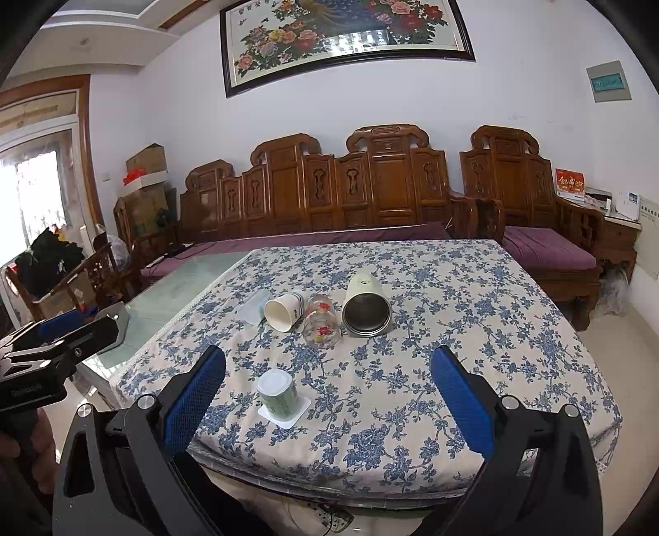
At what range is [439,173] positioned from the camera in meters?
1.355

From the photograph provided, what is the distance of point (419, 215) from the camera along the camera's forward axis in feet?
4.751

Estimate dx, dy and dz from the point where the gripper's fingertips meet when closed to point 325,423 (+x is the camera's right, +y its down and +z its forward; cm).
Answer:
(-0.6, 17.0, 18.5)

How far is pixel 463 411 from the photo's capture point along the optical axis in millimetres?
75

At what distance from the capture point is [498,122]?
1142mm

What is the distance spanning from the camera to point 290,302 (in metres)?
0.522

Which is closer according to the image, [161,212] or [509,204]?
[509,204]

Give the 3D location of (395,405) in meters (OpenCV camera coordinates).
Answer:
(0.097, 0.186, 0.325)

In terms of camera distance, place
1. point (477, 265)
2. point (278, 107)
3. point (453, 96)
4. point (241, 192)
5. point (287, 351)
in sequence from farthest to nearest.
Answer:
point (241, 192) → point (278, 107) → point (453, 96) → point (477, 265) → point (287, 351)

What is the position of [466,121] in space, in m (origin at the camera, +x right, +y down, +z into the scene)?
(0.884, -0.990, 1.218)

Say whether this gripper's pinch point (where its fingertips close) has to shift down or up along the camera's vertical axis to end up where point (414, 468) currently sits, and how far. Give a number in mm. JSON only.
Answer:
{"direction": "down", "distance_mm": 194}

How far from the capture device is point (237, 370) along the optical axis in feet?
1.411

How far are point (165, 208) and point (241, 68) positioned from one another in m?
1.381

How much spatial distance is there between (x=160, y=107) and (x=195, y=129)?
0.661 meters

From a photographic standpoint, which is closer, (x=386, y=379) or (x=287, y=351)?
(x=386, y=379)

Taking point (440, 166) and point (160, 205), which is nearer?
point (440, 166)

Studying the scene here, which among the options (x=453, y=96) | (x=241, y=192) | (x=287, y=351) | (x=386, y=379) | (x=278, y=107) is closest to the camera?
(x=386, y=379)

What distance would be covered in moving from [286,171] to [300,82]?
684 mm

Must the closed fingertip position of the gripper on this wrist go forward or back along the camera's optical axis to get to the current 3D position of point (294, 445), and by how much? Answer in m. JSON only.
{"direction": "forward", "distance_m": 0.156}

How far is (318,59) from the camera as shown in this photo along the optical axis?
4.166 ft

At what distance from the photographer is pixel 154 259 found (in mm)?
1708

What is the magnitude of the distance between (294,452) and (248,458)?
67mm

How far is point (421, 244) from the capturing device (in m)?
0.870

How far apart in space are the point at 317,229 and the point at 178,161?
1539mm

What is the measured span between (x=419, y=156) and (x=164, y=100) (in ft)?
7.870

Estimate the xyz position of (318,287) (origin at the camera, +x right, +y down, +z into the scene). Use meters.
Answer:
(-0.027, 0.029, 0.685)

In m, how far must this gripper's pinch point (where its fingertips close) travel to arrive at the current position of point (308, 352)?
0.350
